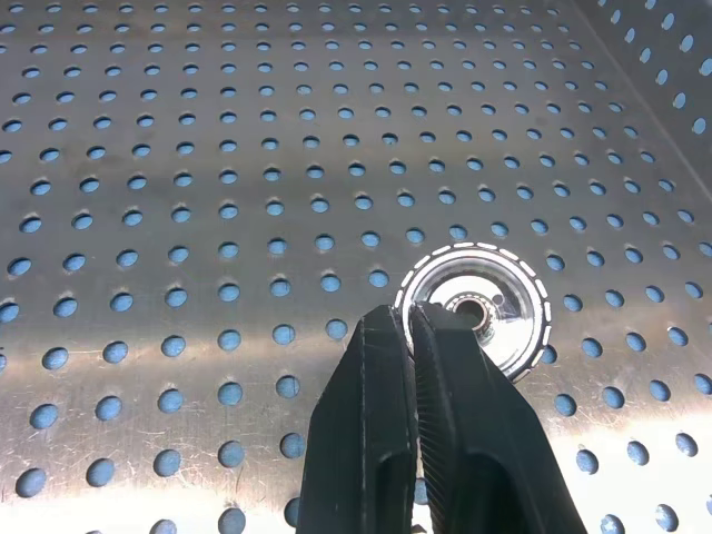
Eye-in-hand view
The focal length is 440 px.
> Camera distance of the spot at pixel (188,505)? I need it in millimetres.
129 millimetres
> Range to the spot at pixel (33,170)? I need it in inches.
7.1 inches
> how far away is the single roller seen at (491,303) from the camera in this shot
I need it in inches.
4.5 inches
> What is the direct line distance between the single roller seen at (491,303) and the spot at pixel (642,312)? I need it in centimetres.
10.0 centimetres
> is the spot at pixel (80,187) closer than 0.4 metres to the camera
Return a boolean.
true
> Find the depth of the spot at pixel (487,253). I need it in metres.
0.116 metres
